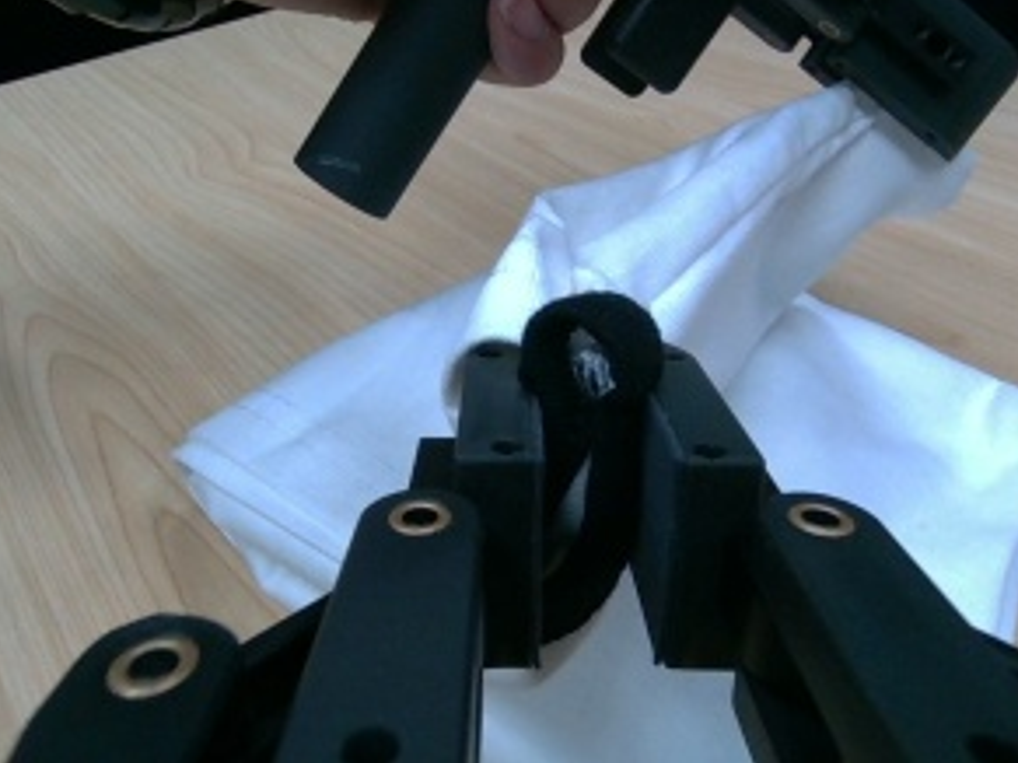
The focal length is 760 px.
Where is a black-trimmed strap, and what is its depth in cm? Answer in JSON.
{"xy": [592, 344], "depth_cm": 9.4}
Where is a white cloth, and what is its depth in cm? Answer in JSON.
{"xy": [708, 232], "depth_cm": 13.7}
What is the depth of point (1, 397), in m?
0.24
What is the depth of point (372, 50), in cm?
15.7
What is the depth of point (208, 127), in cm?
39.4
